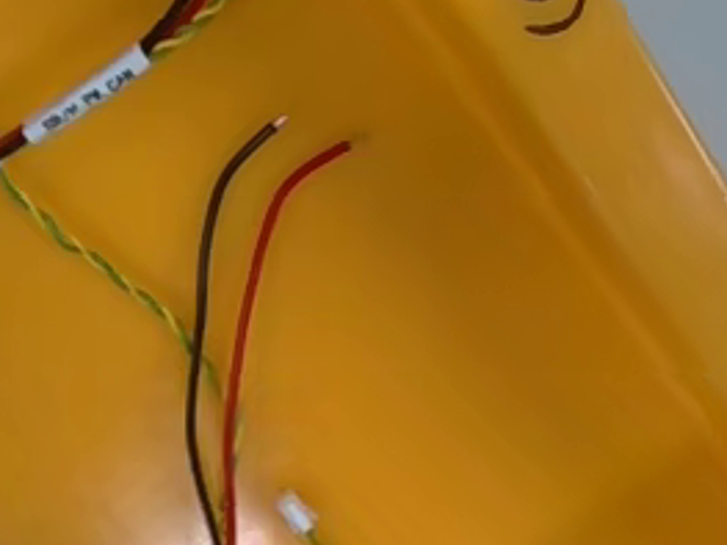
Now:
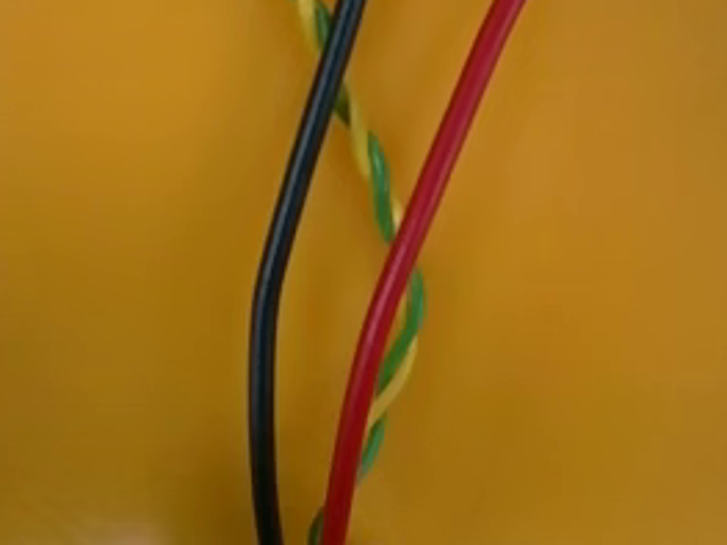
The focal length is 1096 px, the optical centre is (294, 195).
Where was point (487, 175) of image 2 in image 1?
[251, 363]
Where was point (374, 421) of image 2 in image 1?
[224, 457]
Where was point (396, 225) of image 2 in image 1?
[219, 386]
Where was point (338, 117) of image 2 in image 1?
[191, 352]
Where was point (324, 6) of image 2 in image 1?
[179, 319]
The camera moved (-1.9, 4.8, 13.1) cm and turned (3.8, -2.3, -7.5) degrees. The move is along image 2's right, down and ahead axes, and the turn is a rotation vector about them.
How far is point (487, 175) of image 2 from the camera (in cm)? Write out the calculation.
In image 1: (251, 363)
Lens distortion: small
Corrected for the turn = (251, 363) rotated by (-3.8, 2.3, 7.5) degrees = (268, 434)
Shift in y = 434 - 175 = 259 px
Pixels from centre = 434 - 195 = 239 px
Depth = (focal length * move down - pixels from centre * move ahead) / shift = (1096 * 4.8 - 239 * 13.1) / 259 = (5260.8 - 3130.9) / 259 = 2129.9 / 259 = 8.2 cm
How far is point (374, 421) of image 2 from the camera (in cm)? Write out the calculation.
In image 1: (224, 457)
Lens distortion: small
Corrected for the turn = (224, 457) rotated by (-3.8, 2.3, 7.5) degrees = (228, 526)
Shift in x = 228 - 374 = -146 px
Pixels from centre = 228 - 294 = -66 px
Depth = (focal length * move right - pixels from centre * move ahead) / shift = (1096 * (-1.9) - (-66) * 13.1) / (-146) = (-2082.4 - (-864.6)) / (-146) = -1217.8 / (-146) = 8.3 cm
